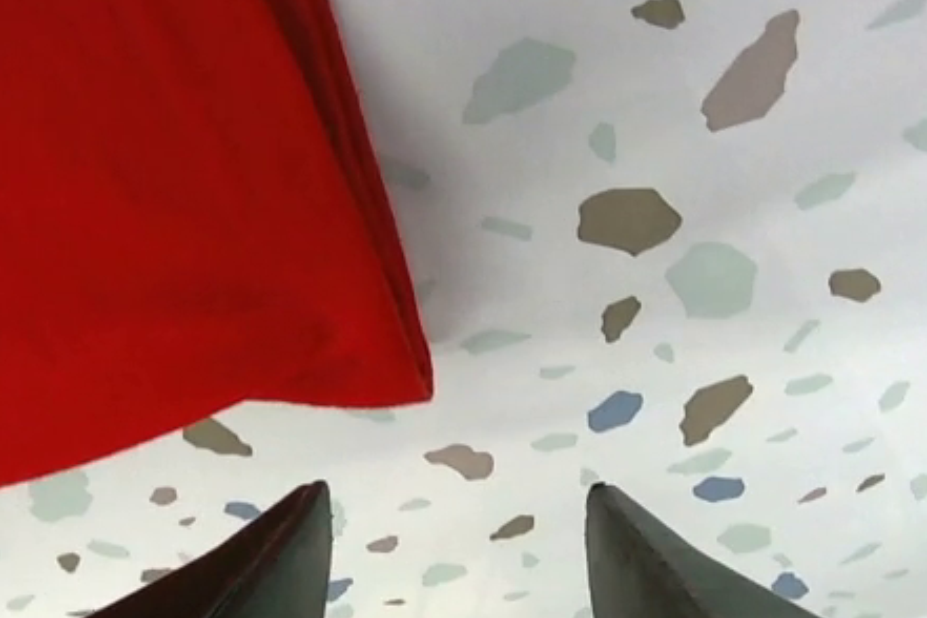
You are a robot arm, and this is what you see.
Prompt: How far is it, along the gripper's heading, from the fingertips to the red cloth @ [80, 202], in centimetres? Leave out the unit.
Response: 3.9

Prompt: In the left-right direction, how far is the red cloth @ [80, 202] from the fingers, in centimetres?
Response: 6.7 left

